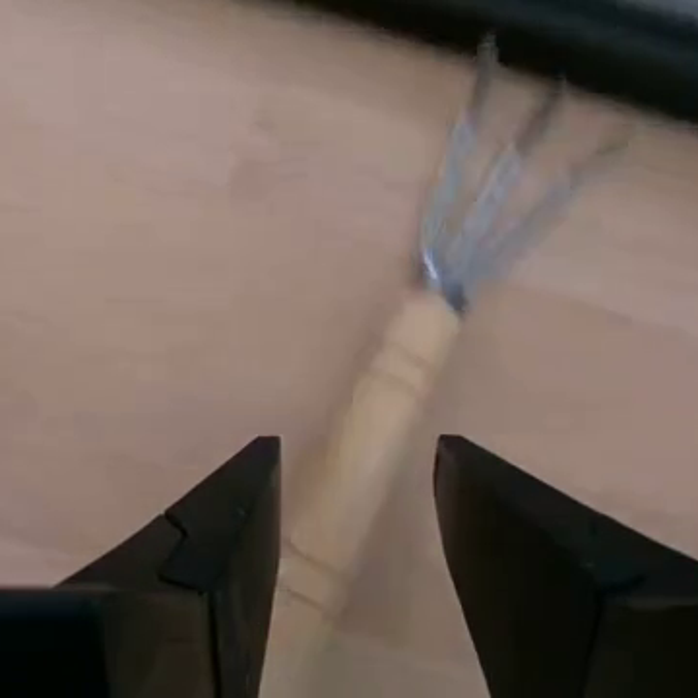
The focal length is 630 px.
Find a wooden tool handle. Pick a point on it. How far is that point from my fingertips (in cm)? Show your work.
Where the fingertips would meet: at (356, 461), depth ≈ 10.9 cm
Wooden tool handle: at (349, 477), depth ≈ 14.1 cm
Forward = object depth − fingertip depth = 14.1 − 10.9 = 3.2 cm
Right of the fingertips ≈ 0.2 cm
Down from the fingertips ≈ 0.9 cm
Distance = √(forward² + right² + down²) = √(3.2² + 0.2² + 0.9²) = 3.3 cm
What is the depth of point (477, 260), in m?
0.17
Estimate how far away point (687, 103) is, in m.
0.17
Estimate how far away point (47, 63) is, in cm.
17.1
